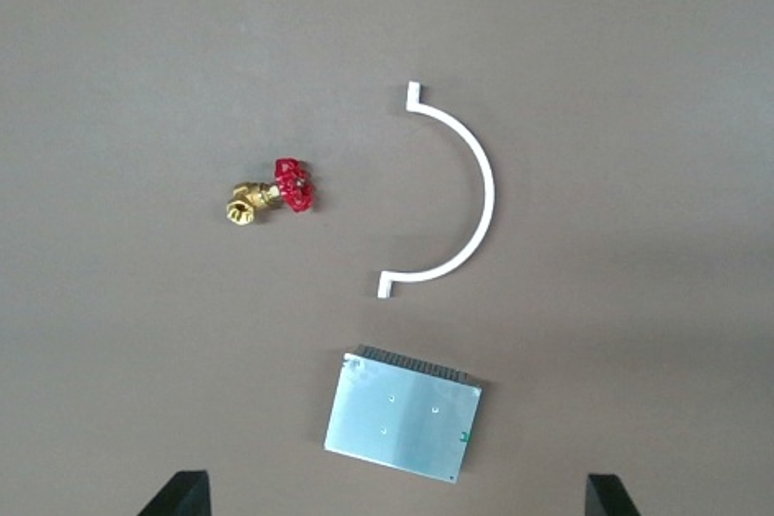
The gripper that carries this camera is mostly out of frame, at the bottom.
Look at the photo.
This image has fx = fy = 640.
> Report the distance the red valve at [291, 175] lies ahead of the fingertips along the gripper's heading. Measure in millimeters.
I'd say 409 millimeters.
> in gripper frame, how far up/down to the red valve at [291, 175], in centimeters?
It's 10.9 centimeters up.
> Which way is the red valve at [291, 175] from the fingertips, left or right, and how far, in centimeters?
Something like 11.9 centimeters to the left.
